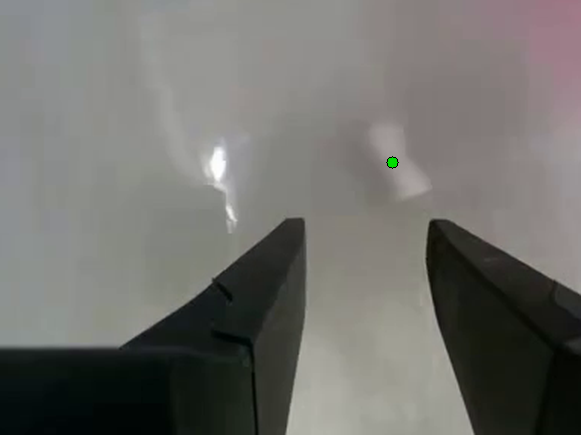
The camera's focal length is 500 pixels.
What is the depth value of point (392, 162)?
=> Maybe 6.3 inches.
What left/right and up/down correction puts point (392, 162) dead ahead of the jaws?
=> Shift it 0.3 inches to the right and 0.0 inches up.
